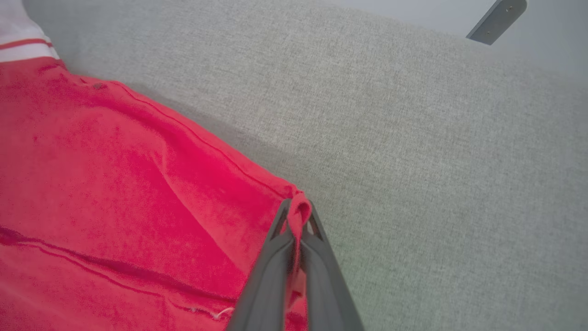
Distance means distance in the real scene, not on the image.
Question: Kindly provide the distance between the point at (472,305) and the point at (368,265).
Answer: 3.0 inches

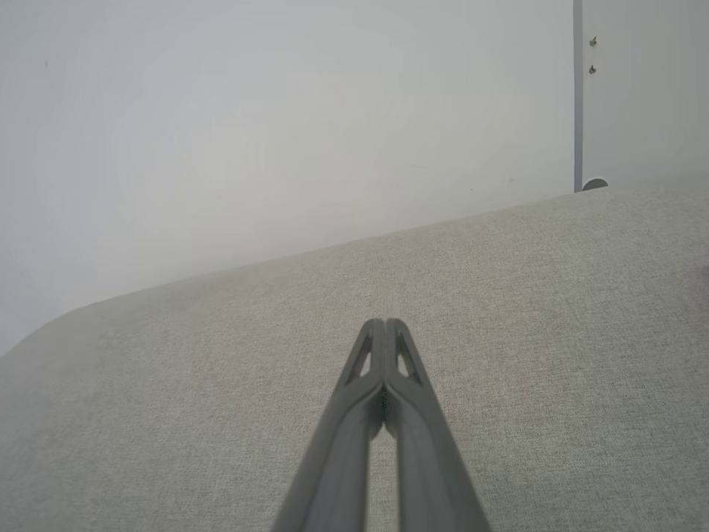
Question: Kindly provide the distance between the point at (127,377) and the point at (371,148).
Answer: 18.0 inches

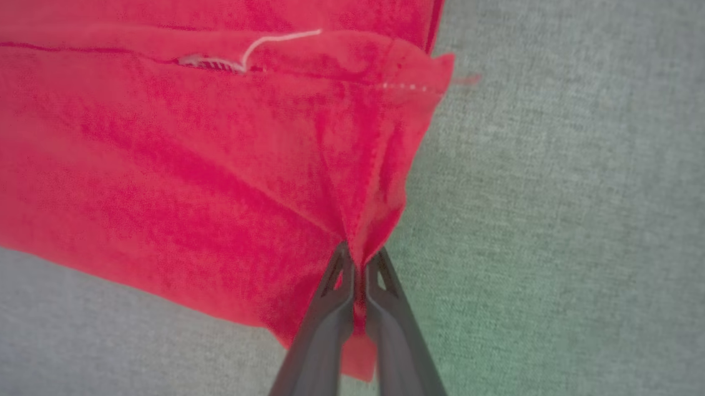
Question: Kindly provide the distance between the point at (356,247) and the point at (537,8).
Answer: 4.1 inches

